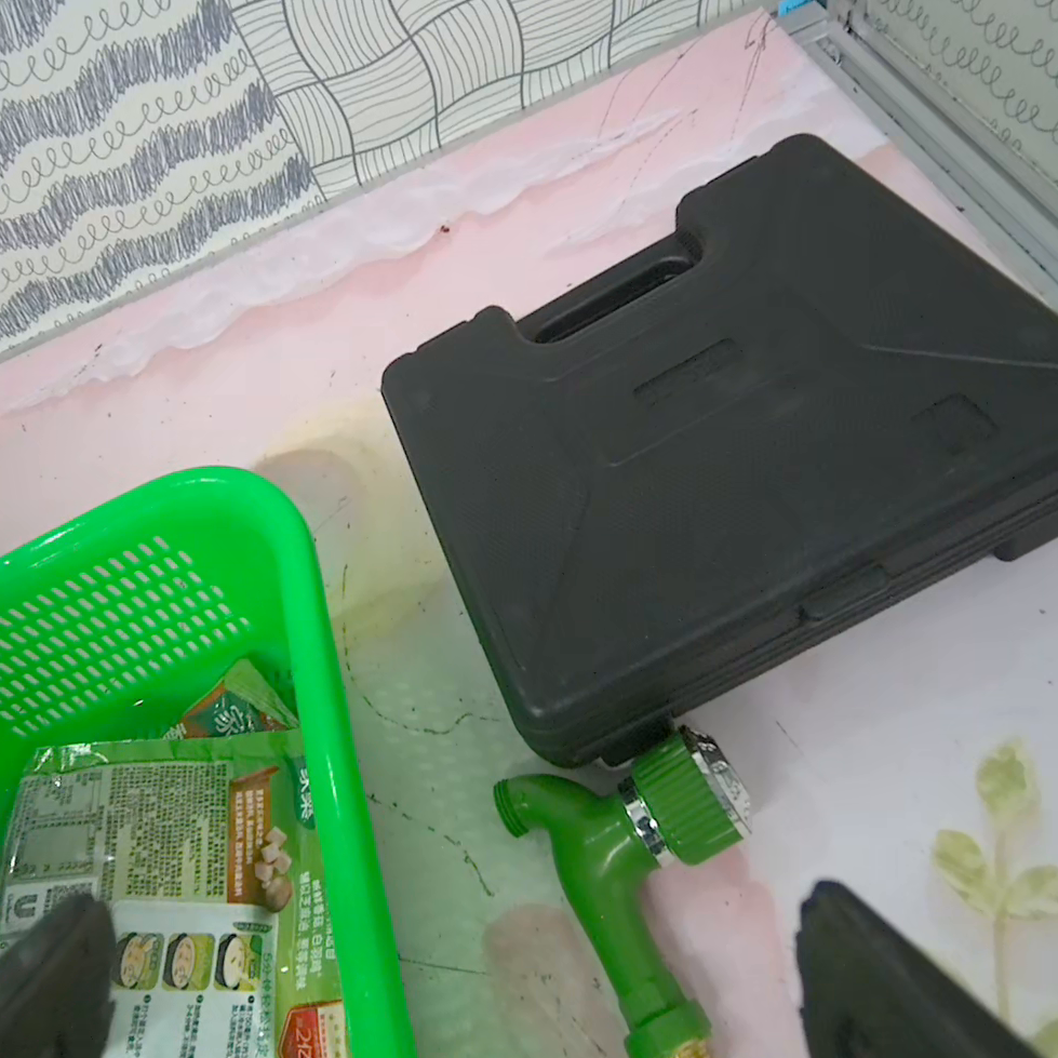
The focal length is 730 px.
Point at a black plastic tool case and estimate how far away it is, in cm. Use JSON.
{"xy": [795, 414], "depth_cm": 26.4}
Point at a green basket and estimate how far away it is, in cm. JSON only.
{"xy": [82, 635], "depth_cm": 33.7}
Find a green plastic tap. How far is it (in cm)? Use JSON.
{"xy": [673, 815], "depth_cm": 24.0}
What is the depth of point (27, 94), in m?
0.488
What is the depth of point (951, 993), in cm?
7.2
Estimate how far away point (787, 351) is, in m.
0.278
